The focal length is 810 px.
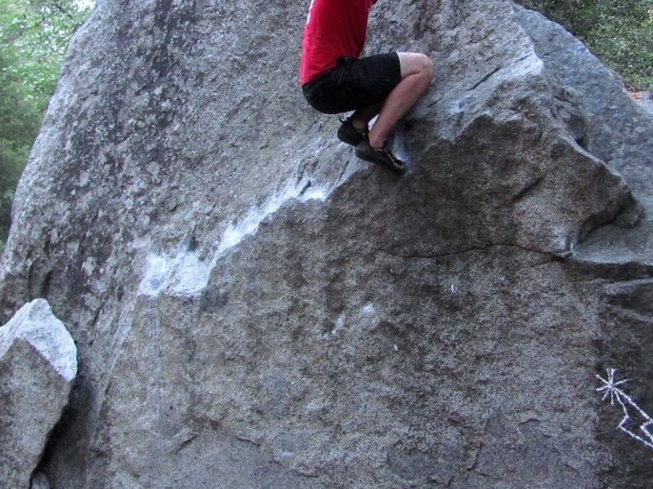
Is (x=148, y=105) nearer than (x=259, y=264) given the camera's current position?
No

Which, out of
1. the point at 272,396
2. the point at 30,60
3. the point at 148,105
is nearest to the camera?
the point at 272,396

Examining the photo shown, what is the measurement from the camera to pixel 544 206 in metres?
3.24

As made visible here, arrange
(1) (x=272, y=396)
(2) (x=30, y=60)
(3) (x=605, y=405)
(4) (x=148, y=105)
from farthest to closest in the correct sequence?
(2) (x=30, y=60)
(4) (x=148, y=105)
(1) (x=272, y=396)
(3) (x=605, y=405)

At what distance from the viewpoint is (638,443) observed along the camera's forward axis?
305cm

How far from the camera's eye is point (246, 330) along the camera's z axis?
3872 mm

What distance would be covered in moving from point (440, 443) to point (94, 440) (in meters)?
1.84

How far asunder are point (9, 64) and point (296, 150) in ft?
51.1

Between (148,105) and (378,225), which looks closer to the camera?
(378,225)

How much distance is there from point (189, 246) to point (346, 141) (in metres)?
1.18

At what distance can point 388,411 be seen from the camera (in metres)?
3.53

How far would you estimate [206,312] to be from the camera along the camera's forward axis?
157 inches

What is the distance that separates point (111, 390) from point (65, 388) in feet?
0.84

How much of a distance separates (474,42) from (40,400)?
2822mm

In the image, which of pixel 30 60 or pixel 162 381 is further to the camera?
pixel 30 60

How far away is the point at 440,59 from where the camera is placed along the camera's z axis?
3735 mm

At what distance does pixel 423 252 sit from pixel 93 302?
207 cm

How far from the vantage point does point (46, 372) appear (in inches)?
171

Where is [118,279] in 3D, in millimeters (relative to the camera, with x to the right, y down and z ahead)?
(-1126, 185, 4547)

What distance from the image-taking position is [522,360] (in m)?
3.28

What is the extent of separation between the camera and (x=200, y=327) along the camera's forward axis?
400 cm

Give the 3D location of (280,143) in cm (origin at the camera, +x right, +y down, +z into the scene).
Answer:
(-24, -52, 420)

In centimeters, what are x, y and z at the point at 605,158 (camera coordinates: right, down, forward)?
(125, -38, 356)
